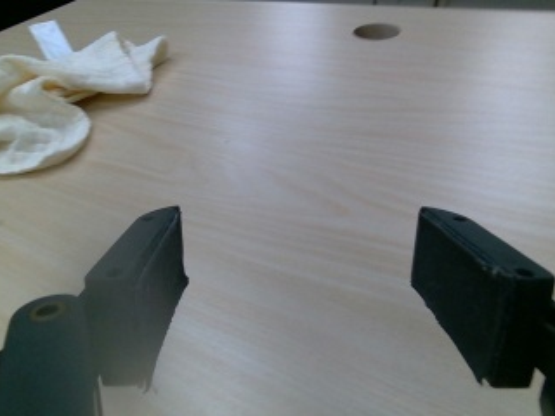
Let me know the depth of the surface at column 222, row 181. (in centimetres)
24.9
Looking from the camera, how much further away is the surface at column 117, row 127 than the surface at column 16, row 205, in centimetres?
6.4
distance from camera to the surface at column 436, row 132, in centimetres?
26.6
